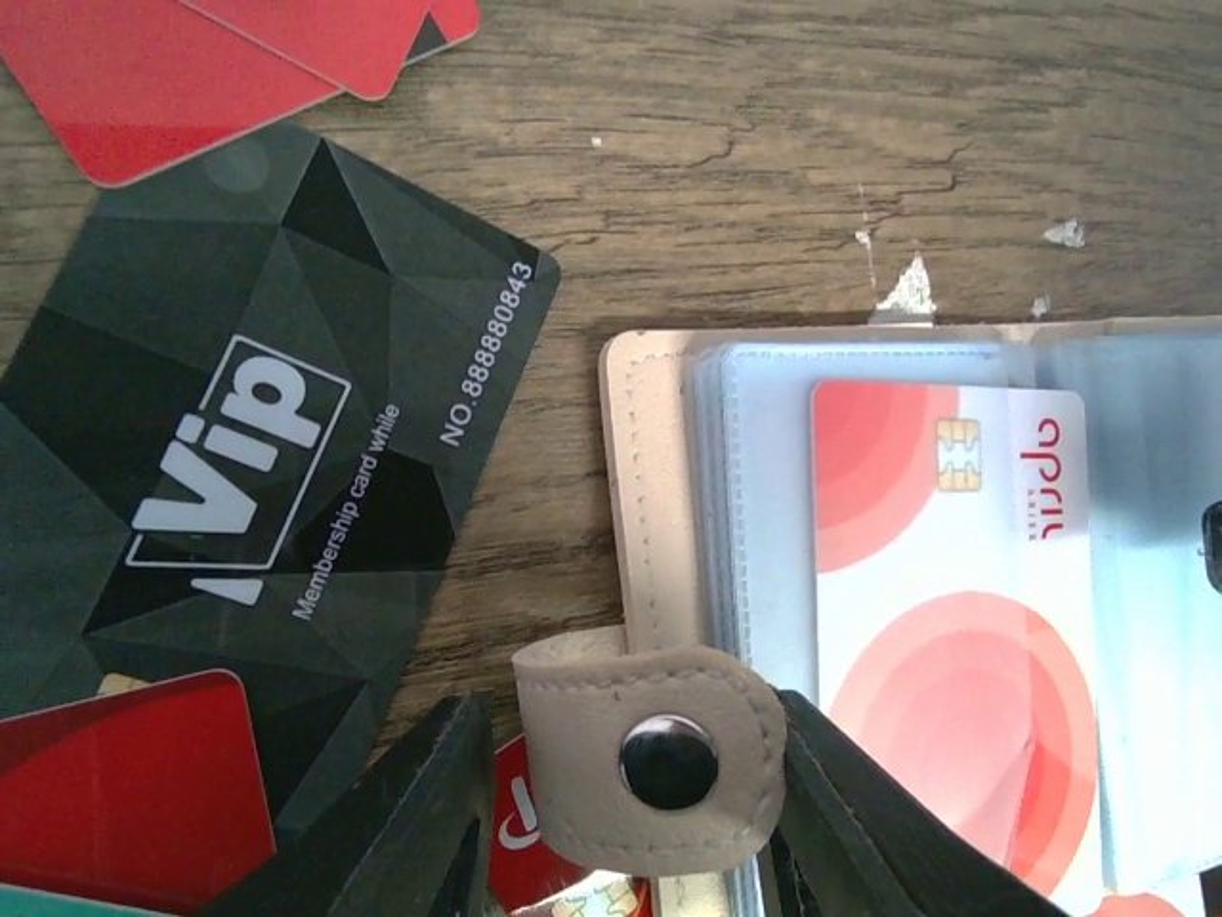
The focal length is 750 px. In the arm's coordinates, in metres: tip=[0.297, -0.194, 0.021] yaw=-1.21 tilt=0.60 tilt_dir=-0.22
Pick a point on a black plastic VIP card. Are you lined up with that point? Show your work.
Black plastic VIP card: pixel (256, 386)
Going straight down, the gripper lands at: (623, 737)
Offset right in the picture ≈ -0.044 m
Offset up in the picture ≈ 0.044 m
Picture right, in the arm's axes = (cos(yaw), sin(yaw)) = (cos(-1.21), sin(-1.21)) = (0.353, -0.936)
Picture up, in the arm's axes = (-sin(yaw), cos(yaw)) = (0.936, 0.353)
Move = offset right × picture right + offset up × picture up = -0.044 × (0.353, -0.936) + 0.044 × (0.936, 0.353) = (0.026, 0.057) m
Target = tip + move = (0.297, -0.194) + (0.026, 0.057) = (0.323, -0.137) m
Length of the move = √(0.026² + 0.057²) = 0.063 m
Lined up (within 0.02 m)? 0.063 ≥ 0.02, so no
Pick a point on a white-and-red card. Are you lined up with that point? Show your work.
White-and-red card: pixel (951, 535)
Going straight down, the gripper lands at: (623, 737)
Offset right in the picture ≈ 0.054 m
Offset up in the picture ≈ 0.024 m
Picture right, in the arm's axes = (cos(yaw), sin(yaw)) = (cos(-1.21), sin(-1.21)) = (0.353, -0.936)
Picture up, in the arm's axes = (-sin(yaw), cos(yaw)) = (0.936, 0.353)
Move = offset right × picture right + offset up × picture up = 0.054 × (0.353, -0.936) + 0.024 × (0.936, 0.353) = (0.042, -0.042) m
Target = tip + move = (0.297, -0.194) + (0.042, -0.042) = (0.339, -0.236) m
Length of the move = √(0.042² + (-0.042)²) = 0.059 m
Lined up (within 0.02 m)? 0.059 ≥ 0.02, so no
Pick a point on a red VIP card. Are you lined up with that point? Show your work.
Red VIP card: pixel (146, 86)
Going straight down, the gripper lands at: (623, 737)
Offset right in the picture ≈ -0.057 m
Offset up in the picture ≈ 0.079 m
Picture right, in the arm's axes = (cos(yaw), sin(yaw)) = (cos(-1.21), sin(-1.21)) = (0.353, -0.936)
Picture up, in the arm's axes = (-sin(yaw), cos(yaw)) = (0.936, 0.353)
Move = offset right × picture right + offset up × picture up = -0.057 × (0.353, -0.936) + 0.079 × (0.936, 0.353) = (0.054, 0.081) m
Target = tip + move = (0.297, -0.194) + (0.054, 0.081) = (0.351, -0.113) m
Length of the move = √(0.054² + 0.081²) = 0.097 m
Lined up (within 0.02 m)? 0.097 ≥ 0.02, so no
